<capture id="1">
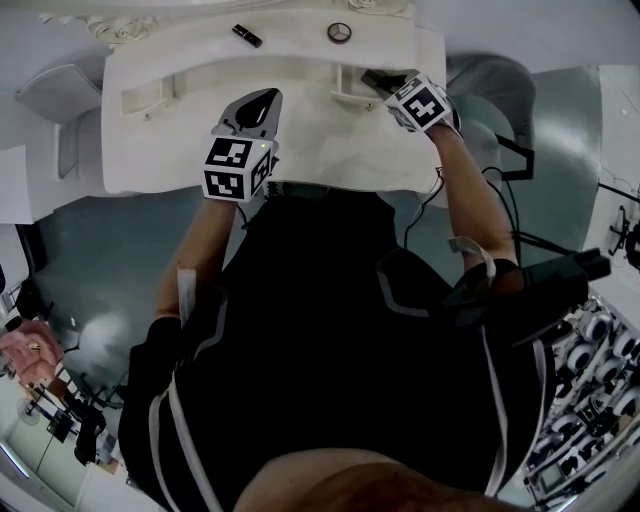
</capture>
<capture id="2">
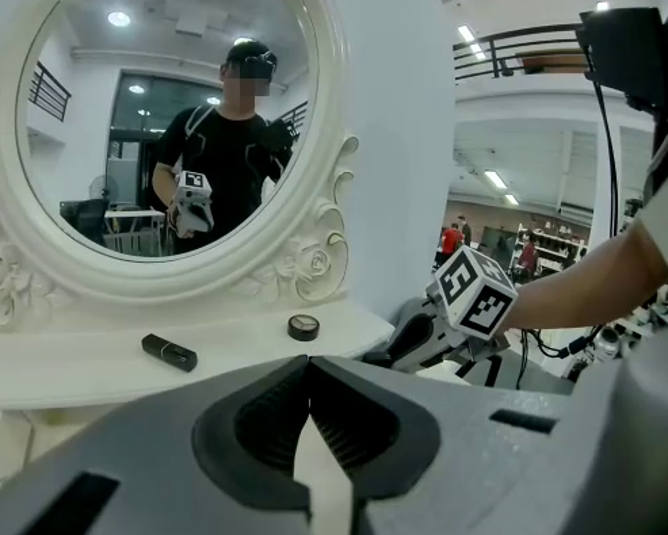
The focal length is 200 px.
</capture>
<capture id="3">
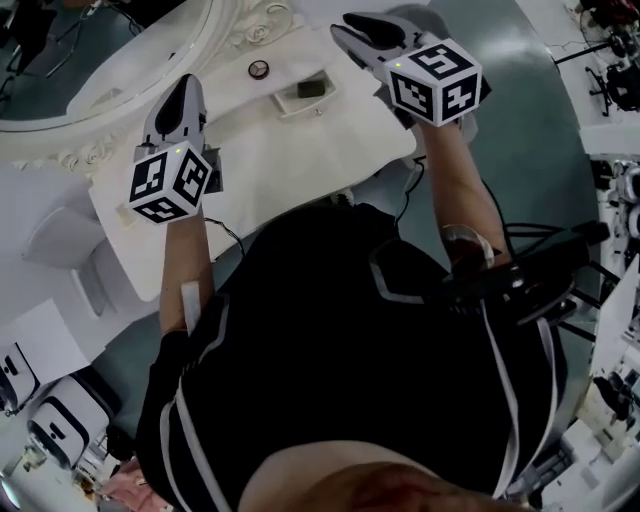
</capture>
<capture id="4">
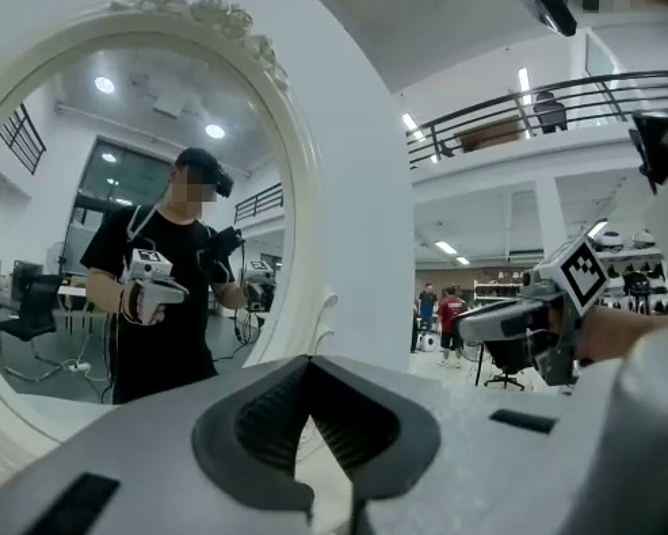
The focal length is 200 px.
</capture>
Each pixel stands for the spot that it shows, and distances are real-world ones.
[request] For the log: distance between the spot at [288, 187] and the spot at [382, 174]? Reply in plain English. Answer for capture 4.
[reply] Roughly 38.6 centimeters in a straight line.
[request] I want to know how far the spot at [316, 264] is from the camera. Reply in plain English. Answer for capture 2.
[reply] I'd estimate 34.4 centimeters.
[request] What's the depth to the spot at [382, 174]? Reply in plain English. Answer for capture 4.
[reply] Depth: 58.9 centimeters.
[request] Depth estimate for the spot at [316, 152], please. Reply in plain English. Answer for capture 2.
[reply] It's 29.3 centimeters away.
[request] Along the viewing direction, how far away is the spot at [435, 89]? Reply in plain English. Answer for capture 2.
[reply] 49.2 centimeters.
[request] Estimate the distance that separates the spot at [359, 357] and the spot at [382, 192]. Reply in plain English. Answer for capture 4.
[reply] I'd say 45.6 centimeters.
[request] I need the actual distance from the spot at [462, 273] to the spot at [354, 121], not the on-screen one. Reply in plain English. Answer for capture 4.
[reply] Approximately 674.2 centimeters.
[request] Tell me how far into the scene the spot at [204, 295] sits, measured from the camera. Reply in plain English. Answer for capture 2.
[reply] Maybe 25.0 centimeters.
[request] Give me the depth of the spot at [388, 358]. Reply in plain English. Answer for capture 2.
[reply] 29.7 centimeters from the camera.
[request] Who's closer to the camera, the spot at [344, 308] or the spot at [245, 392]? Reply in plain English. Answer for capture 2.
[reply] Going with the spot at [245, 392].
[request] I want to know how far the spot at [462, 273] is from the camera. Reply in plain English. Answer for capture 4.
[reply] It's roughly 593.4 centimeters from the lens.
